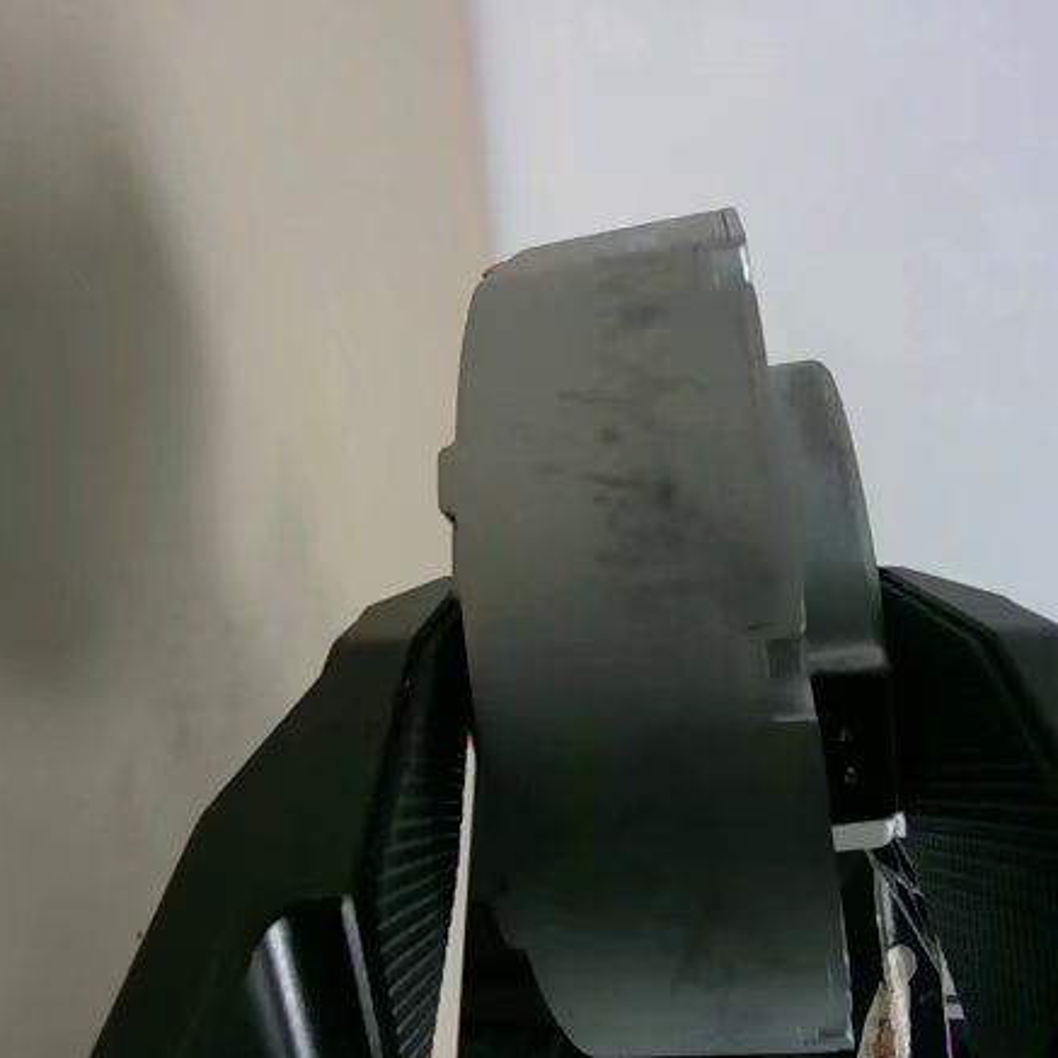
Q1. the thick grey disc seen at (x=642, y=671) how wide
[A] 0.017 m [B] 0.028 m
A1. [B] 0.028 m

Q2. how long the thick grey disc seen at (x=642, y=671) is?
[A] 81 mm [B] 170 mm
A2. [A] 81 mm

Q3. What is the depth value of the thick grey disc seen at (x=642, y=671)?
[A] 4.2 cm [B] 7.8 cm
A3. [B] 7.8 cm

